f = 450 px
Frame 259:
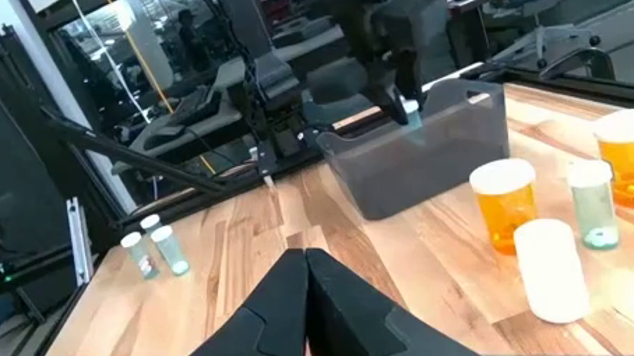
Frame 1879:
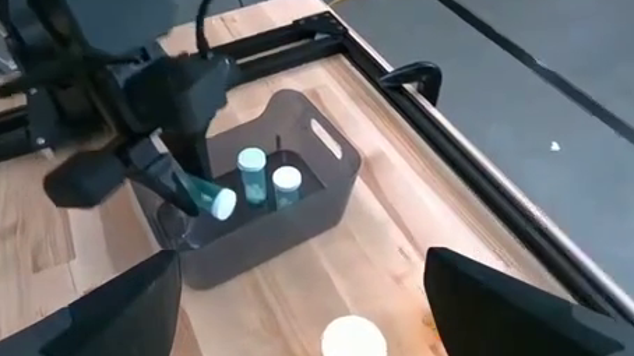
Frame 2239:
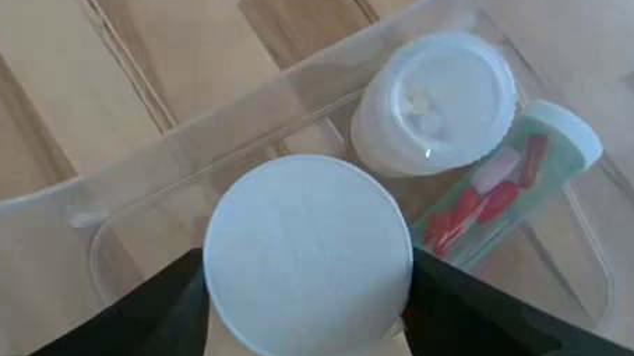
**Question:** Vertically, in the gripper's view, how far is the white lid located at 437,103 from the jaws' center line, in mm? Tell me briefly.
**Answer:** Approximately 38 mm up.

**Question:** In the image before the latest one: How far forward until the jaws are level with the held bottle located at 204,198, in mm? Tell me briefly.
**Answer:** 230 mm or so.

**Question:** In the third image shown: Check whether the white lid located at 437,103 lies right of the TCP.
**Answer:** yes

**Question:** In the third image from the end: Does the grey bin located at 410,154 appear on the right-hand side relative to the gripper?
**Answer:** yes

